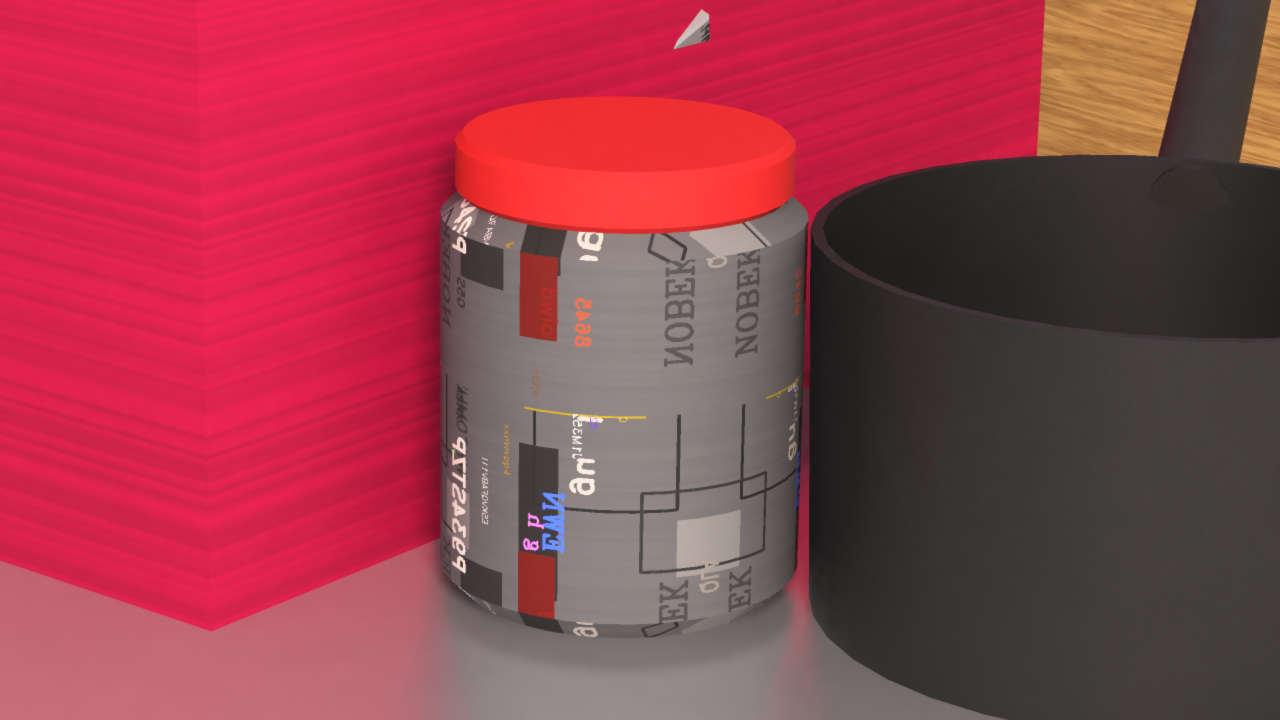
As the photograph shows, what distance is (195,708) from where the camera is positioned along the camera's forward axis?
0.758 metres

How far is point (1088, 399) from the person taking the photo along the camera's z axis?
2.387 ft

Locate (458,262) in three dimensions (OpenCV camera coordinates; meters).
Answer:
(-0.043, -0.023, 0.792)

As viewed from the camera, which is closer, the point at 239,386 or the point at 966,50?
the point at 239,386

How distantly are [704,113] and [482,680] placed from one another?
0.154 metres

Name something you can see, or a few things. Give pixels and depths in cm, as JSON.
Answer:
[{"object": "jar", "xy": [621, 364], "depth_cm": 77.5}]

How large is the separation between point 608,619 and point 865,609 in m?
0.062

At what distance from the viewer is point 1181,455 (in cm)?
72.7

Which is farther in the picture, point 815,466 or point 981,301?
point 981,301

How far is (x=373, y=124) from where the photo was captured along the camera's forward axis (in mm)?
813

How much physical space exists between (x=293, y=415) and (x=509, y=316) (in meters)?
0.066

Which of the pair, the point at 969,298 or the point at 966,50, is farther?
the point at 966,50

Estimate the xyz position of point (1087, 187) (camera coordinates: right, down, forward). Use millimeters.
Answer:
(119, -46, 879)

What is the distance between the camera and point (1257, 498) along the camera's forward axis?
28.76 inches

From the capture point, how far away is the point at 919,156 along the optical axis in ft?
3.343

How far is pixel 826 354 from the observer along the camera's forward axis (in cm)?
78.6

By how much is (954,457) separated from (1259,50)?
0.268 m

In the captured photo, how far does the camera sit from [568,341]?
30.53 inches
